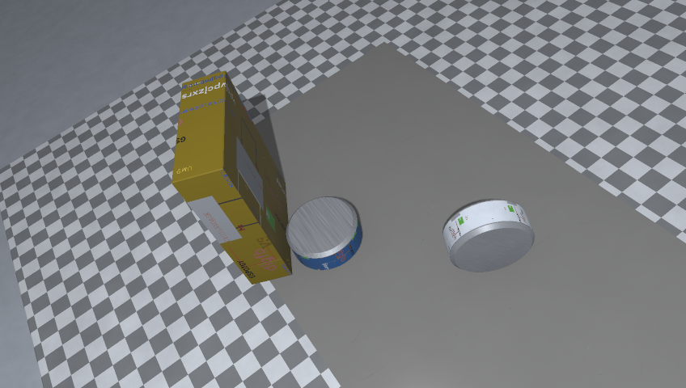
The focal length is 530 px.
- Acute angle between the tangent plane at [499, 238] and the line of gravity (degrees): 0
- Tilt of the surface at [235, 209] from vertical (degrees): 0
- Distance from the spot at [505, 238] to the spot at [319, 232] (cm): 20.3
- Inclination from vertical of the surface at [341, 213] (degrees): 90
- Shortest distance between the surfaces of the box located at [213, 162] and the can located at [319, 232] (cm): 0.5
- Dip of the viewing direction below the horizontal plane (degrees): 50
